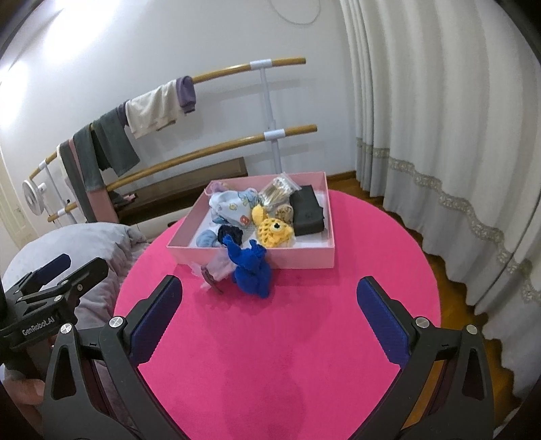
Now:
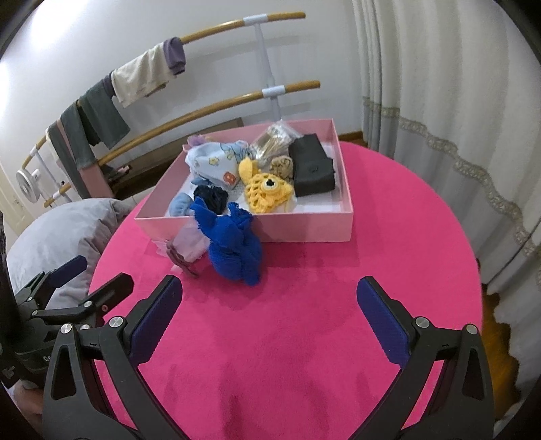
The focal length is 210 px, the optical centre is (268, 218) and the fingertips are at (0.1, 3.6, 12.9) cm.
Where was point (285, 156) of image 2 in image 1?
[287, 205]
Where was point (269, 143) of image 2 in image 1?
[275, 193]
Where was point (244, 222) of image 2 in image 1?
[261, 253]
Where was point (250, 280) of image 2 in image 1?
[262, 294]
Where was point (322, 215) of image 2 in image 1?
[314, 249]
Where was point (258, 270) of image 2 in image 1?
[268, 287]
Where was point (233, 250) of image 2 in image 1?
[253, 272]
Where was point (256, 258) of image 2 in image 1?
[267, 278]
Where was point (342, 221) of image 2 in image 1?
[329, 253]
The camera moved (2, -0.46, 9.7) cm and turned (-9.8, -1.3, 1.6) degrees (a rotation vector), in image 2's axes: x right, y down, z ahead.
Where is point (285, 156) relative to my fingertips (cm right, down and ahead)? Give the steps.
Same point in image 1: (287, 205)
Lens distortion: too large to triangulate
Depth: about 29.8 cm
Right of the camera: about 2.5 cm
Down from the camera: about -9.0 cm
From the fingertips = (right, down, depth) - fingertips = (2.5, -9.0, 29.8) - (0.1, 3.6, 12.9) = (2.4, -12.6, 16.9) cm
Between the fingers? no
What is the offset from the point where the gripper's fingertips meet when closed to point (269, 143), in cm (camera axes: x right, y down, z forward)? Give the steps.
Same point in image 1: (275, 193)
Lens distortion: too large to triangulate
Depth: about 33.6 cm
Right of the camera: about 0.2 cm
Down from the camera: about -12.5 cm
From the fingertips = (right, down, depth) - fingertips = (0.2, -12.5, 33.6) - (0.1, 3.6, 12.9) = (0.1, -16.1, 20.7) cm
Between the fingers? no
